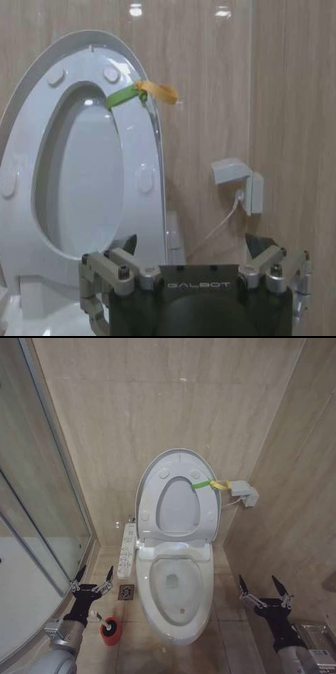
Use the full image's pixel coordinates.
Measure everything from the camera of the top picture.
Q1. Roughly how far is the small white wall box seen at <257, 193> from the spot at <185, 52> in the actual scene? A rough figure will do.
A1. Around 42 cm.

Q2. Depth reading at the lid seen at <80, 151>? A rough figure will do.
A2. Around 56 cm.

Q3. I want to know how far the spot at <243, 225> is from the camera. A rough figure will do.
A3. Around 78 cm.

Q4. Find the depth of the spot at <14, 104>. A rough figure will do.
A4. Around 54 cm.

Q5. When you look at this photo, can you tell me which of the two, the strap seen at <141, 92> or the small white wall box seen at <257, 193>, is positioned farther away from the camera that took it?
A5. The small white wall box.

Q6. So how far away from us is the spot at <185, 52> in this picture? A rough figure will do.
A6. Around 76 cm.

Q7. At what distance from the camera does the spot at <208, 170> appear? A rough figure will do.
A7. Around 79 cm.

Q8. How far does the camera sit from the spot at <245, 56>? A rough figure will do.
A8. Around 75 cm.

